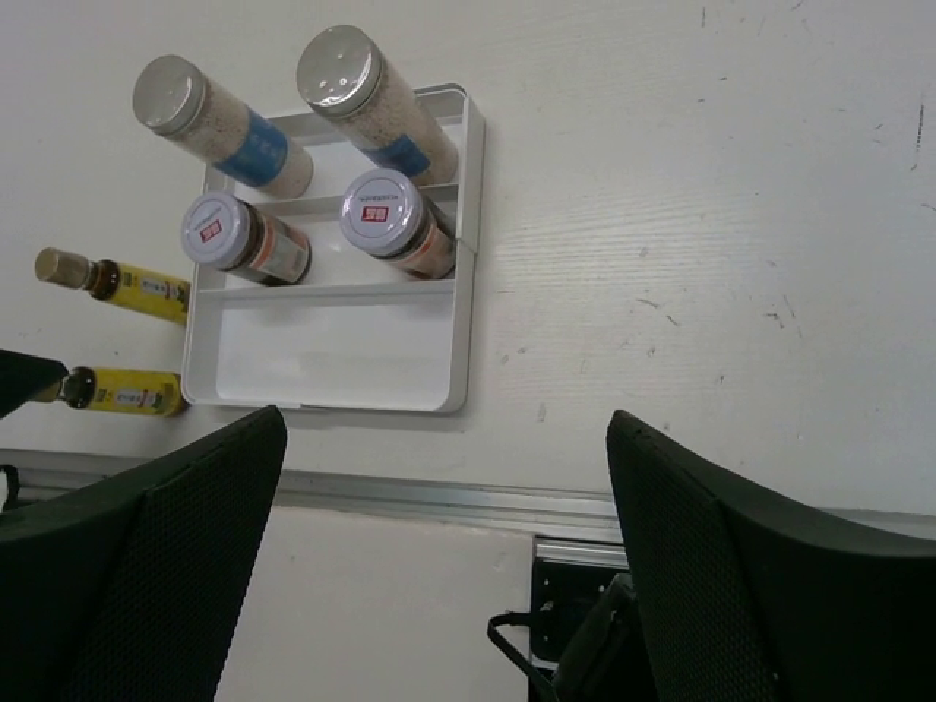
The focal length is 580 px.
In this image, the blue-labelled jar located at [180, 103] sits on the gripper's left.
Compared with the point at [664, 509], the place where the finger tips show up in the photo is higher.
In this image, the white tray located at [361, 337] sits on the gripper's left.
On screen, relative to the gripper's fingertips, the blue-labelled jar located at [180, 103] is higher.
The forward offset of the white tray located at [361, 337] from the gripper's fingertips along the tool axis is 10.0 inches.
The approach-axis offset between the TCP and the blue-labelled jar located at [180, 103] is 12.5 inches.
